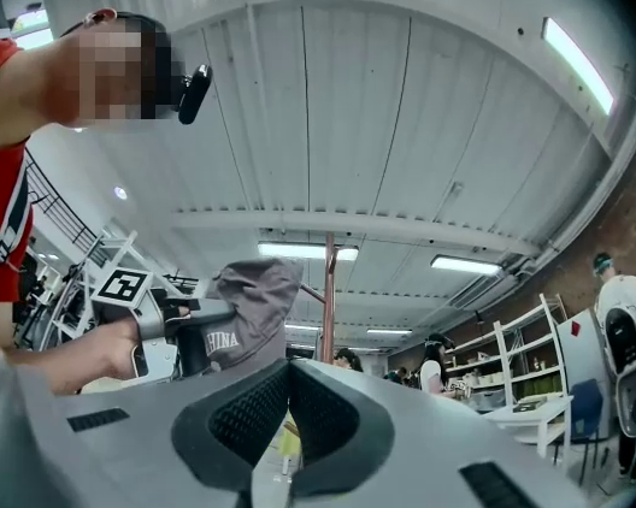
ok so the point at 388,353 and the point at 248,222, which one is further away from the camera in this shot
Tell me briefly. Farther: the point at 388,353
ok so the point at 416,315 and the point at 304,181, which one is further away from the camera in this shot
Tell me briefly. Farther: the point at 416,315
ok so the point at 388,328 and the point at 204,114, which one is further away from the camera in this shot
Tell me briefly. Farther: the point at 388,328
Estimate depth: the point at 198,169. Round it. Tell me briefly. About 159 centimetres.
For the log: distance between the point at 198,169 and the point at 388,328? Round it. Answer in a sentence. The distance is about 532 centimetres.
